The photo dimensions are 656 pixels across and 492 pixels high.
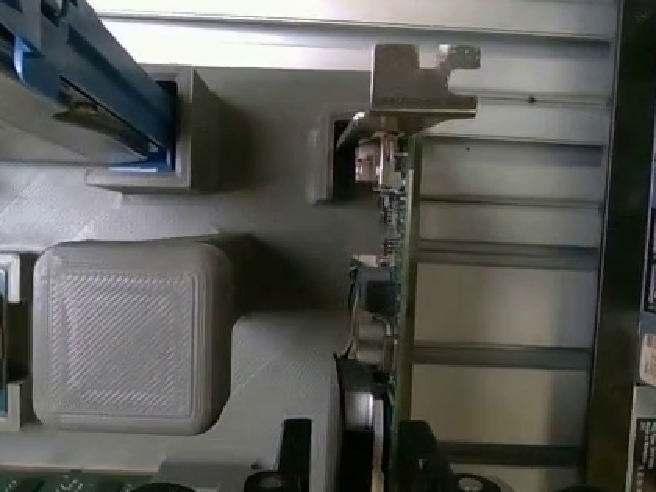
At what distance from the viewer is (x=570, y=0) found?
0.781 feet

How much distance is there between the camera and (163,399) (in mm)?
89

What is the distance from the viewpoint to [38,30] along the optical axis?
0.314 feet

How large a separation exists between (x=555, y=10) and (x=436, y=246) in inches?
3.94

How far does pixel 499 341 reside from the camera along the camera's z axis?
24.1 centimetres

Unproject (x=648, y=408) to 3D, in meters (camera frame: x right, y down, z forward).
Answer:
(0.117, 0.059, 0.224)

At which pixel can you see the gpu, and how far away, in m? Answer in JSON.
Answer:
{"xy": [381, 291], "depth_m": 0.161}

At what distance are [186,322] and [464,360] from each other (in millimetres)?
172

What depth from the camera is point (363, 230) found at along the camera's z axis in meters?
0.23

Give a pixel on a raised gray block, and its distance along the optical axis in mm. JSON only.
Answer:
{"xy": [128, 338], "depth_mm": 88}

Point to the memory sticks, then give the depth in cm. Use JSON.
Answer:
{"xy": [42, 491], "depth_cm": 21.6}

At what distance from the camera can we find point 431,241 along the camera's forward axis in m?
0.24

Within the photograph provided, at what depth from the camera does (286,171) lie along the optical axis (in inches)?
8.98

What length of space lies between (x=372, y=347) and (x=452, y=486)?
0.05 meters

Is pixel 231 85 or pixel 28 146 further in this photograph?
pixel 231 85

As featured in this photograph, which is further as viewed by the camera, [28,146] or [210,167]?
[210,167]

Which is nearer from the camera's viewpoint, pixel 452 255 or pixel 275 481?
pixel 275 481

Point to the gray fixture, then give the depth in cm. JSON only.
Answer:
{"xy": [277, 196], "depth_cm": 22.8}

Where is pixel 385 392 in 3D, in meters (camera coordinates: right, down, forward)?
(0.014, 0.036, 0.148)

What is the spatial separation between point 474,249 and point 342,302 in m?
0.06

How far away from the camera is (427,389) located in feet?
0.79
